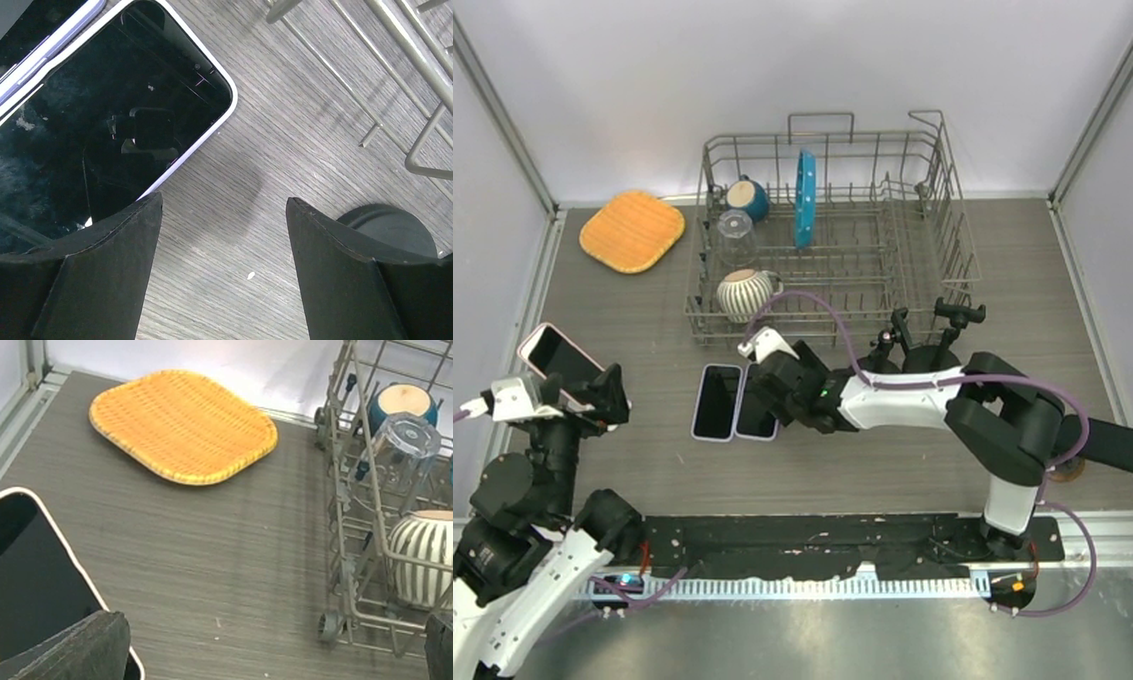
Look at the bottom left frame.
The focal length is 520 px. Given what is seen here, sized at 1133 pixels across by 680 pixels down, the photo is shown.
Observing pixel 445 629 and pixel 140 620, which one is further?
pixel 140 620

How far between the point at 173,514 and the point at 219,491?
6.9cm

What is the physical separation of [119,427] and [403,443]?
0.326m

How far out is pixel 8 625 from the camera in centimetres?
29.1

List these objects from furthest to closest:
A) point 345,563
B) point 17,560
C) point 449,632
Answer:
point 345,563
point 17,560
point 449,632

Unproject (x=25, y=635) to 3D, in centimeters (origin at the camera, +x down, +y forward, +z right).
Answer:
(7.1, 29.6, -11.2)

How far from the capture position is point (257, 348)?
0.730 meters

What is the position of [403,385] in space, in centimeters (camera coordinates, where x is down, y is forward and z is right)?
(-15.1, 62.0, 21.6)

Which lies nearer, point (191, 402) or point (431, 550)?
point (431, 550)

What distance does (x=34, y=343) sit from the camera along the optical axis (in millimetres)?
739

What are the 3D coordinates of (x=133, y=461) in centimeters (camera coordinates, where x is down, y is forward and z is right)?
(-5.4, 61.7, -10.6)

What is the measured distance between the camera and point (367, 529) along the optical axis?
57.4 cm

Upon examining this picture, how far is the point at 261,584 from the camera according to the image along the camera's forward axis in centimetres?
51.3

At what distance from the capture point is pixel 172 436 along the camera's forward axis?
2.143 feet

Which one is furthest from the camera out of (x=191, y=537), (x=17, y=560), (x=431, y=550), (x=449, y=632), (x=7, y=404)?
(x=7, y=404)

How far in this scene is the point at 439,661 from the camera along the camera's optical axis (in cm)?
12.9

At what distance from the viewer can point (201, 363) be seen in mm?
755

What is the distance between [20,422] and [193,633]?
363mm

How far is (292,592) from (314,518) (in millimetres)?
122

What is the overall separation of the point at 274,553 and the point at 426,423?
21.6 cm

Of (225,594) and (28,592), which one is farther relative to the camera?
(225,594)

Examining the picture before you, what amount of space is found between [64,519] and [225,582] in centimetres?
17.2

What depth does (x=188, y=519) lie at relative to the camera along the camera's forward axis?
56.3 cm
